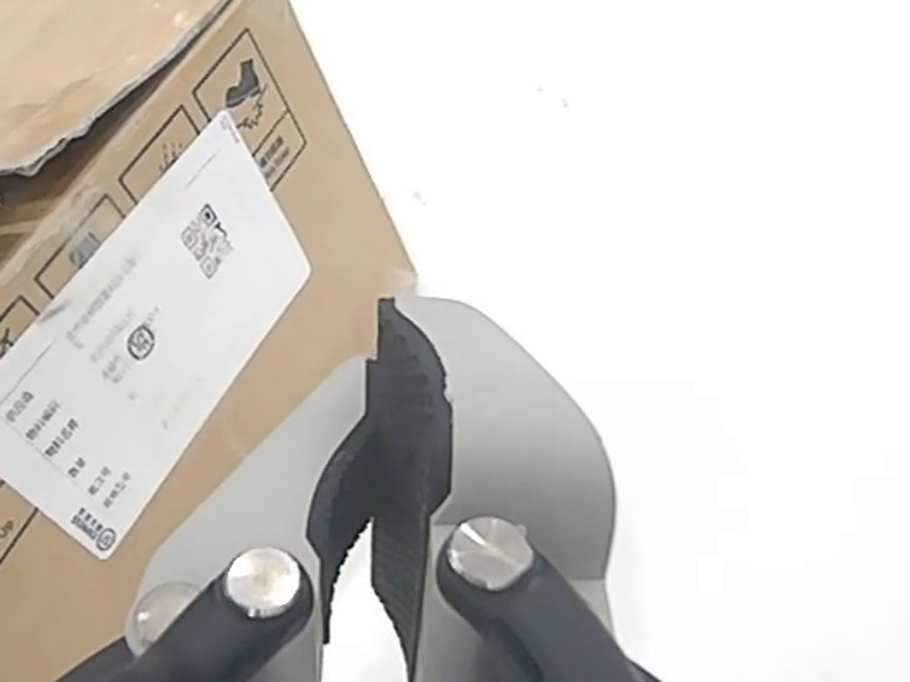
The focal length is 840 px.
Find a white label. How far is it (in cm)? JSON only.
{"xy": [99, 397], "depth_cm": 23.4}
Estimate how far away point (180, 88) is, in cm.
23.6
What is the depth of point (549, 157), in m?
0.409
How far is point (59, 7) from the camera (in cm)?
28.5
